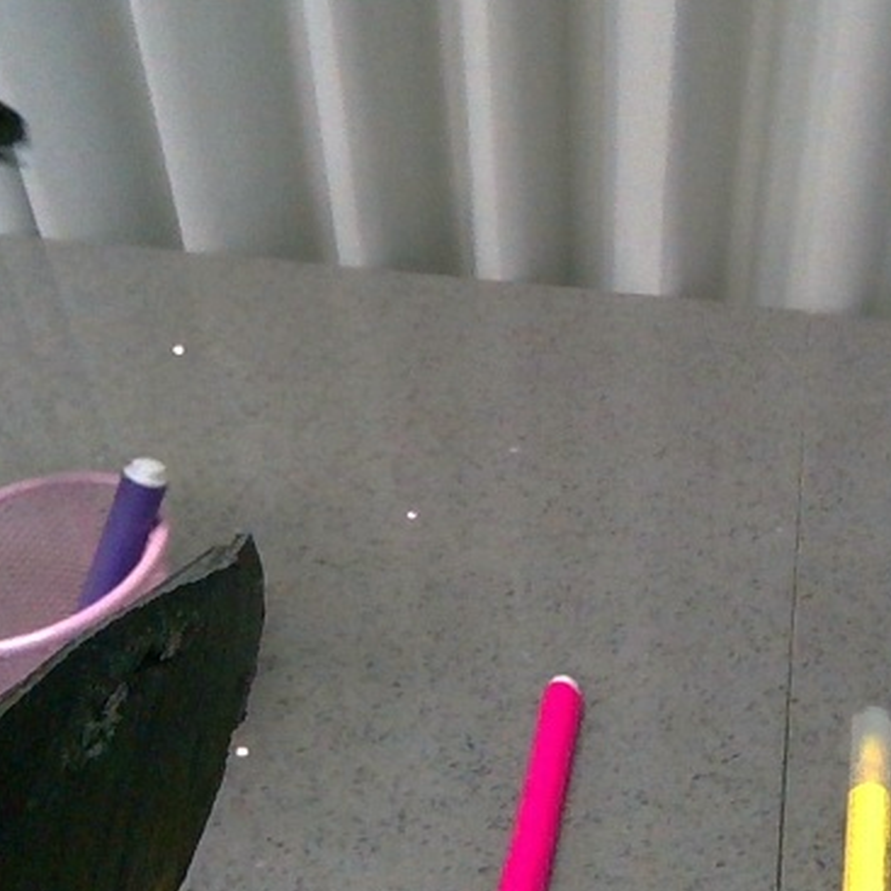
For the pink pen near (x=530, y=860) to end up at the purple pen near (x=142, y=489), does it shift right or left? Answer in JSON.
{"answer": "left"}

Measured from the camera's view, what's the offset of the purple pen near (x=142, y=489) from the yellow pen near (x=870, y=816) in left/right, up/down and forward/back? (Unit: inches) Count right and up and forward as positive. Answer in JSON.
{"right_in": -9.7, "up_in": 4.4, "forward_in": -0.1}

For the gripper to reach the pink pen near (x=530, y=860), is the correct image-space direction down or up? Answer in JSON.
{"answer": "down"}

